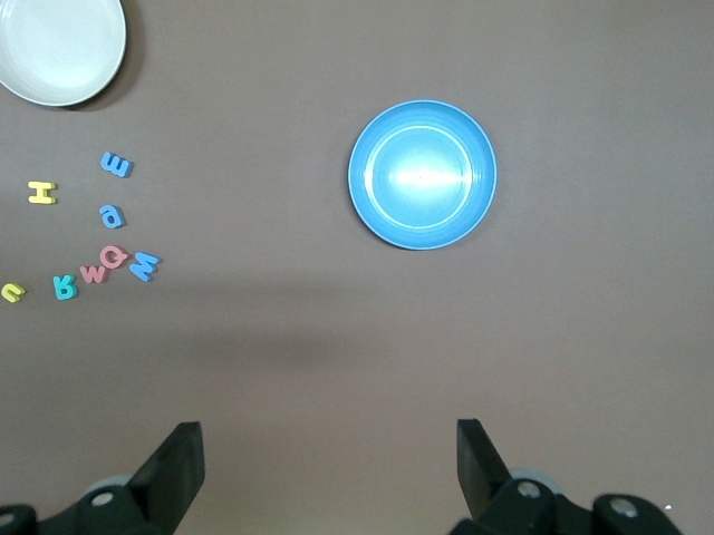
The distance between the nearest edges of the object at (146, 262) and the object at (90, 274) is 34mm.
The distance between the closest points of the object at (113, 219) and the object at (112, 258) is 25mm.
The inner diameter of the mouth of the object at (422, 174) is 185mm.
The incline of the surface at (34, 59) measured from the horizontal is 4°.
